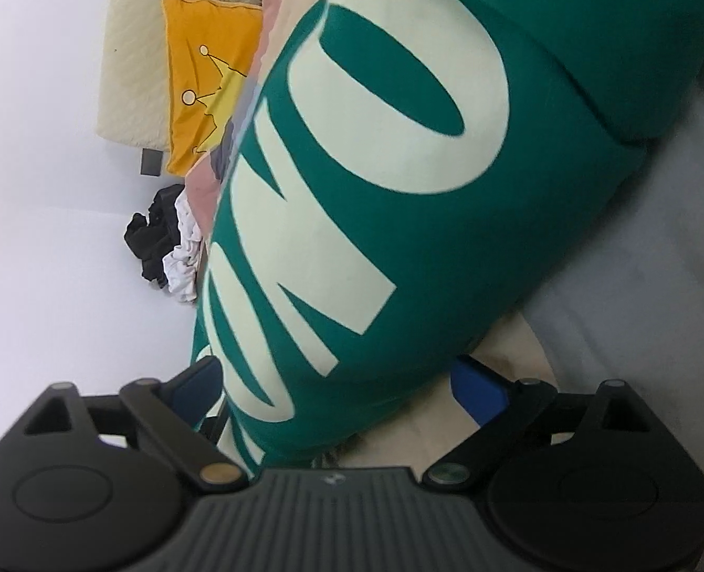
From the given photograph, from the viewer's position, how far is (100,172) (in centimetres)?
132.8

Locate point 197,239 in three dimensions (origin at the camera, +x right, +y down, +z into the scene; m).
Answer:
(-0.539, -0.161, 1.274)

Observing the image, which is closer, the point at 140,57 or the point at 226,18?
the point at 226,18

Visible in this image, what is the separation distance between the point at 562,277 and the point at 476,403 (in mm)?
67

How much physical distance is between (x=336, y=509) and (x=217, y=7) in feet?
3.655

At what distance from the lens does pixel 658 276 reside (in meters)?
0.103

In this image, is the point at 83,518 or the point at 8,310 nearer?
the point at 83,518

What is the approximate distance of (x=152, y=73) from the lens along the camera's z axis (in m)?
0.973

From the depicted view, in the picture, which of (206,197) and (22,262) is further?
(22,262)

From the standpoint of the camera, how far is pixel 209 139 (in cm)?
99.3

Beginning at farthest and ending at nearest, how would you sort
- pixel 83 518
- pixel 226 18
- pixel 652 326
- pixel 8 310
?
pixel 8 310, pixel 226 18, pixel 652 326, pixel 83 518

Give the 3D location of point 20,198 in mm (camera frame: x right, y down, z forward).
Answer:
(-1523, -385, 1263)

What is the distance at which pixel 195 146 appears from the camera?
1.056 metres

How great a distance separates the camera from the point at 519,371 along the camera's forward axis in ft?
0.512

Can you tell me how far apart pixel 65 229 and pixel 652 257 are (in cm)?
188.2

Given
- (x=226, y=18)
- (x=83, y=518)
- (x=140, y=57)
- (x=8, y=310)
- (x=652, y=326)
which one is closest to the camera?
(x=83, y=518)

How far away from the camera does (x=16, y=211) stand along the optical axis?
127.5 centimetres

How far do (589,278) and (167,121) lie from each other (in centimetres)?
134.6

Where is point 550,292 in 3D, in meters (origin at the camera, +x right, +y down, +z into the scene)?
(0.081, 0.003, 0.145)

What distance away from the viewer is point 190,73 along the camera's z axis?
89.7 cm

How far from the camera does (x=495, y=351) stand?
0.170 m

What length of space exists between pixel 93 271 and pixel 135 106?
0.697 metres

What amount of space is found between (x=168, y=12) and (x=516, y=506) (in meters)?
1.189
